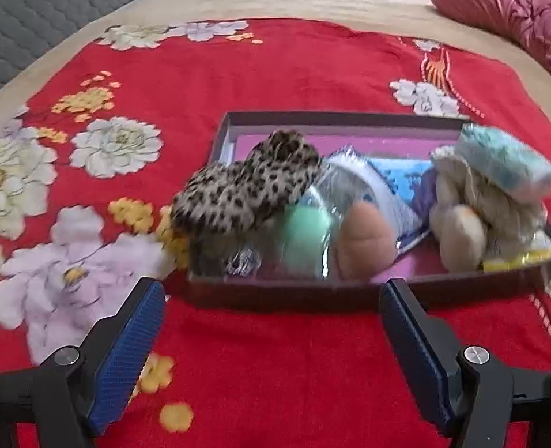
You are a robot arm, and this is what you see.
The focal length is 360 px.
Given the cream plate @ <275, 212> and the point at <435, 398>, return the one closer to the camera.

Not found.

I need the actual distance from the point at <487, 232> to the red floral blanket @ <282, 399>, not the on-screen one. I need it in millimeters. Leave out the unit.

186

